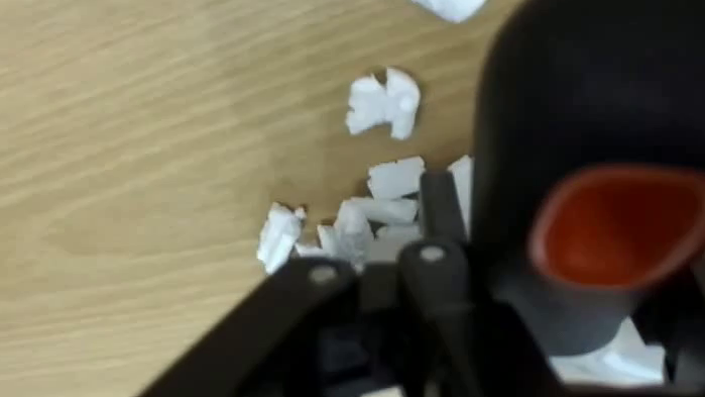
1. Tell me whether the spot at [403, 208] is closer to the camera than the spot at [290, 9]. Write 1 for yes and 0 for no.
0
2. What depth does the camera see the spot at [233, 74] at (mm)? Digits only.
285
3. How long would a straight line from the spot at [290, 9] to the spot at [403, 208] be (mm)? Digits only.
95
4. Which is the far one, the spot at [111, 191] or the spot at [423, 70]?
spot at [111, 191]
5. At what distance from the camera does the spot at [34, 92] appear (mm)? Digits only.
314
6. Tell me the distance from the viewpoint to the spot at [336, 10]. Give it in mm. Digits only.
258
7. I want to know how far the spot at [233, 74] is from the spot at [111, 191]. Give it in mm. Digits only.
95
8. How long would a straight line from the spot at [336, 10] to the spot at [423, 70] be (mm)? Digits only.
38
